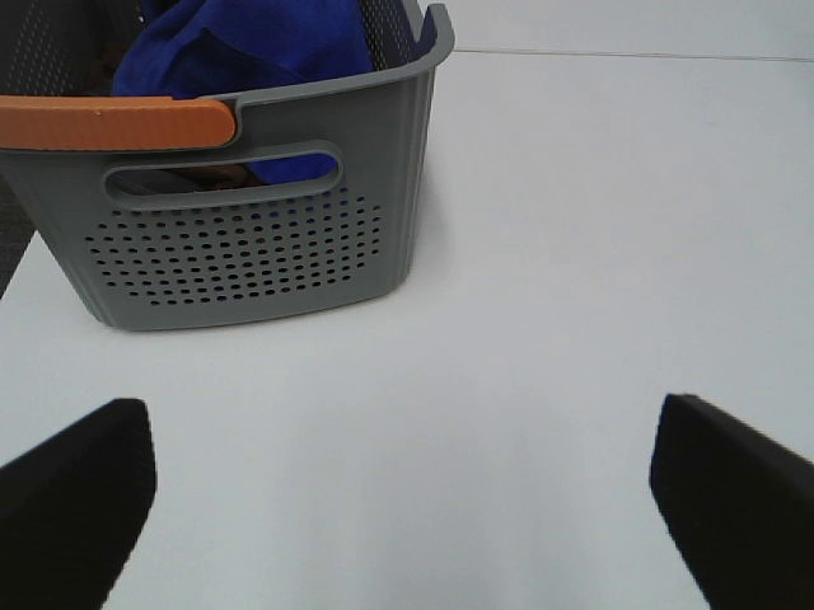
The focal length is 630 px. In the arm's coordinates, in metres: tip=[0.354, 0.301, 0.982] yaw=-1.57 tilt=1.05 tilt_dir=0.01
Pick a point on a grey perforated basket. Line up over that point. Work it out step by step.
Grey perforated basket: pixel (255, 242)
Where the gripper would land: below the image
Gap right in the image ≈ -0.087 m
Gap up in the image ≈ 0.205 m
Image right, in the arm's axes = (cos(yaw), sin(yaw)) = (cos(-1.57), sin(-1.57)) = (0.001, -1.000)
Image up, in the arm's axes = (-sin(yaw), cos(yaw)) = (1.000, 0.001)
Move = gap right × image right + gap up × image up = -0.087 × (0.001, -1.000) + 0.205 × (1.000, 0.001) = (0.205, 0.087) m
Goal = tip + move = (0.354, 0.301) + (0.205, 0.087) = (0.559, 0.388) m
Distance to move = √(0.205² + 0.087²) = 0.223 m
Lined up already (within 0.02 m)? 0.223 ≥ 0.02, so no
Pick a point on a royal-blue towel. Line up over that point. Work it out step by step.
Royal-blue towel: pixel (242, 45)
Where the gripper would land: below the image
Gap right in the image ≈ -0.115 m
Gap up in the image ≈ 0.366 m
Image right, in the arm's axes = (cos(yaw), sin(yaw)) = (cos(-1.57), sin(-1.57)) = (0.001, -1.000)
Image up, in the arm's axes = (-sin(yaw), cos(yaw)) = (1.000, 0.001)
Move = gap right × image right + gap up × image up = -0.115 × (0.001, -1.000) + 0.366 × (1.000, 0.001) = (0.366, 0.115) m
Goal = tip + move = (0.354, 0.301) + (0.366, 0.115) = (0.720, 0.416) m
Distance to move = √(0.366² + 0.115²) = 0.384 m
Lined up already (within 0.02 m)? 0.384 ≥ 0.02, so no
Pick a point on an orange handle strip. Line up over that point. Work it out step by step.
Orange handle strip: pixel (115, 123)
Where the gripper would land: below the image
Gap right in the image ≈ -0.133 m
Gap up in the image ≈ 0.188 m
Image right, in the arm's axes = (cos(yaw), sin(yaw)) = (cos(-1.57), sin(-1.57)) = (0.001, -1.000)
Image up, in the arm's axes = (-sin(yaw), cos(yaw)) = (1.000, 0.001)
Move = gap right × image right + gap up × image up = -0.133 × (0.001, -1.000) + 0.188 × (1.000, 0.001) = (0.188, 0.133) m
Goal = tip + move = (0.354, 0.301) + (0.188, 0.133) = (0.542, 0.434) m
Distance to move = √(0.188² + 0.133²) = 0.230 m
Lined up already (within 0.02 m)? 0.230 ≥ 0.02, so no
